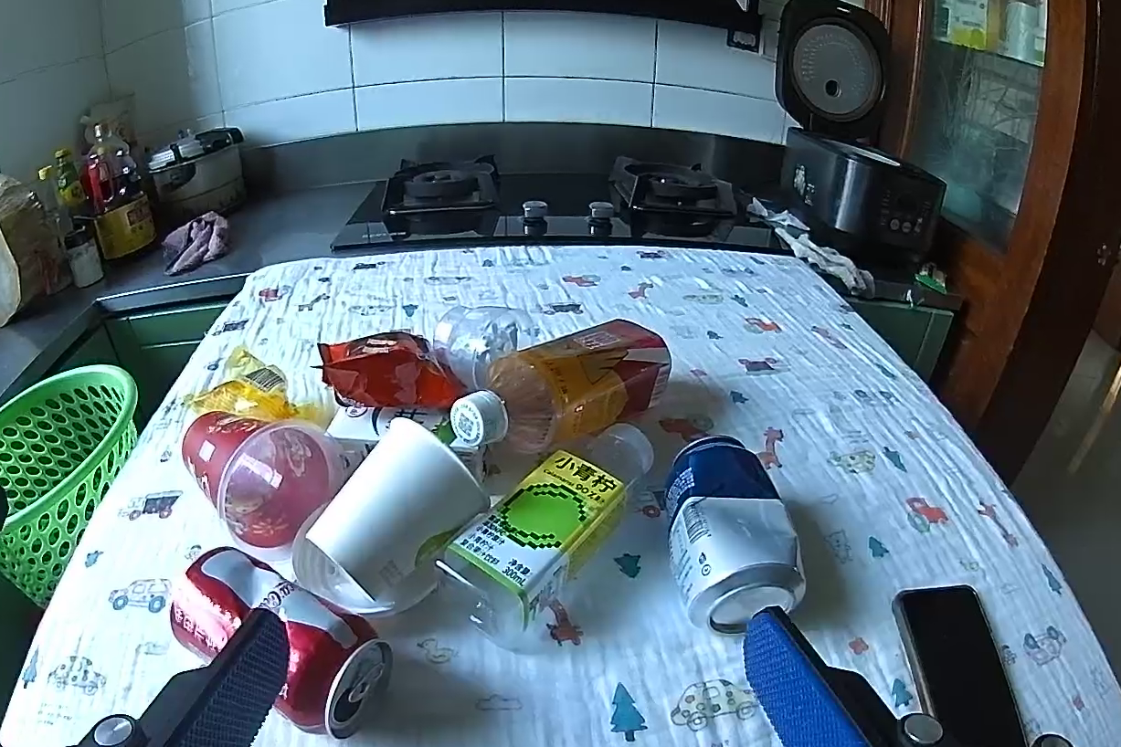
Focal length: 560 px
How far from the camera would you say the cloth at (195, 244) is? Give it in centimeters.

80.4

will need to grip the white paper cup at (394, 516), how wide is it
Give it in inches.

3.3

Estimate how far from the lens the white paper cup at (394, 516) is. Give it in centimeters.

28.1

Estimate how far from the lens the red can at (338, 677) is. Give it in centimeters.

21.8

